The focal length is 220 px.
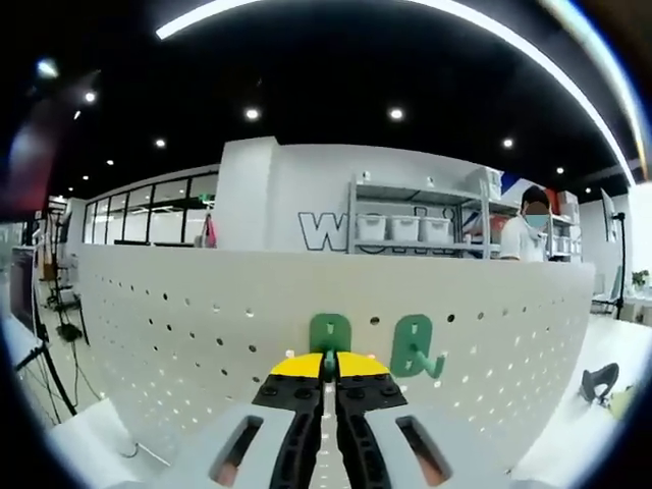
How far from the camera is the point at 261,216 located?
2321mm

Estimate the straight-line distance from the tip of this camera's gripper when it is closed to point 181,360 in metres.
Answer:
0.135

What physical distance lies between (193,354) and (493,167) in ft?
13.801

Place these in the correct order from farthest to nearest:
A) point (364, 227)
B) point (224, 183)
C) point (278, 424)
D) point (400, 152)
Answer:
point (400, 152) → point (224, 183) → point (364, 227) → point (278, 424)

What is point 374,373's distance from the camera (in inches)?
3.24

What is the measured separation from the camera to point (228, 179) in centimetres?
234.9

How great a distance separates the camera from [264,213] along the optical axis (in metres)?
2.340

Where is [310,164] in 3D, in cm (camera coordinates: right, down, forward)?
(-24.5, -111.8, 259.4)

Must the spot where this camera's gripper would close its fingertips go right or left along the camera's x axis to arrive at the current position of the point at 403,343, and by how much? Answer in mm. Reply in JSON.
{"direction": "right", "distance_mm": 35}

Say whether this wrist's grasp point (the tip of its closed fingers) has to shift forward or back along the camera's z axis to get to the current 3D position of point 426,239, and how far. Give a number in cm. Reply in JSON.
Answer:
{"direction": "forward", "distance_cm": 182.6}

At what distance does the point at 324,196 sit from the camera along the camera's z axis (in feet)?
8.421

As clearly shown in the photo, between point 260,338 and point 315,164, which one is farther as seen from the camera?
point 315,164

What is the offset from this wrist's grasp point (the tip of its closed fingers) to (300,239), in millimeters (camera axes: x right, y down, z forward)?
(-360, -198, 2426)

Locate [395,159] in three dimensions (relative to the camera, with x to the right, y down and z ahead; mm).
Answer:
(880, -1226, 2578)

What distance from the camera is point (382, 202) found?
2.473 m

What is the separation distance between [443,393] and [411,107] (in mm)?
2862

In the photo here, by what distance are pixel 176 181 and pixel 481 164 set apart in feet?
17.683

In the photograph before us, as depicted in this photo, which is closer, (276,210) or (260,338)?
(260,338)

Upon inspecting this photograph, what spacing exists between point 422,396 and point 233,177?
2.742m

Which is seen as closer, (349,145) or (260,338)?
(260,338)

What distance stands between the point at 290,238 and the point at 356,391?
2.540 meters

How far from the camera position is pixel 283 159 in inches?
102.64

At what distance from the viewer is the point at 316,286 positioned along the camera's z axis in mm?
122

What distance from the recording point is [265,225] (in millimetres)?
2370

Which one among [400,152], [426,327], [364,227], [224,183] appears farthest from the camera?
[400,152]

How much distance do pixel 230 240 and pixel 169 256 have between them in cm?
242.5

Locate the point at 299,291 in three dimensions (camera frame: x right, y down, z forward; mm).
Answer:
(-18, 23, 123)
